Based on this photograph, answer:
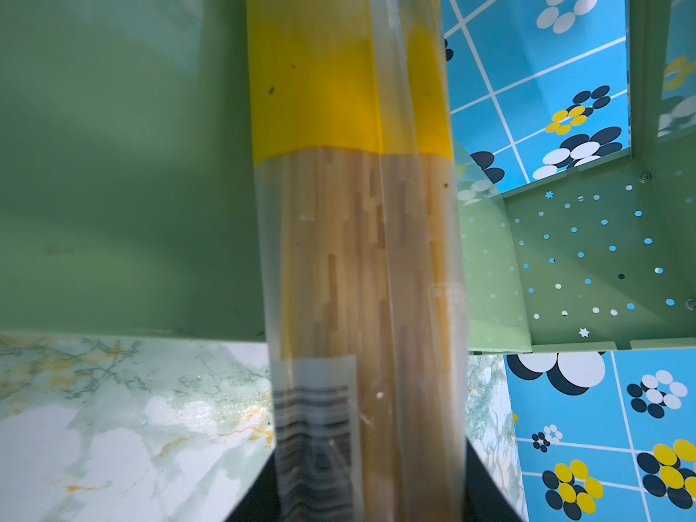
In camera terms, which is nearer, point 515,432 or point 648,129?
point 648,129

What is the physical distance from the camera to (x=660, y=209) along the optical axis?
10.82 inches

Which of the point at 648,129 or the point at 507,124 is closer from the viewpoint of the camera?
the point at 648,129

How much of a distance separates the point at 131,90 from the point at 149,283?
0.05 metres

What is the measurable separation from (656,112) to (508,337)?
0.755ft

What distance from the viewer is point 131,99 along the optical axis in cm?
8.4

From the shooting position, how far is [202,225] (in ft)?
0.30

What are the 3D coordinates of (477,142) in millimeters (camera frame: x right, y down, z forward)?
(210, -180, 445)

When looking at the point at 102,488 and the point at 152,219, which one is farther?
the point at 102,488

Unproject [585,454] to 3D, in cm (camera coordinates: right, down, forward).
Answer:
(44.5, 33.8, 53.0)

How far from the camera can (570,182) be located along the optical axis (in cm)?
33.8

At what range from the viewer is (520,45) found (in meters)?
0.30

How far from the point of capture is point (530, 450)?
1.931 feet

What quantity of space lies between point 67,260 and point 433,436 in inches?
3.43

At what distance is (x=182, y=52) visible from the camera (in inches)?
3.79

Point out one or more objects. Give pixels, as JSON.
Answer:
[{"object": "plain yellow barcoded bag", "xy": [357, 271]}]

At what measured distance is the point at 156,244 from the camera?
82mm

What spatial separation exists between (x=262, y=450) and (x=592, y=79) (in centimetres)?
51.6
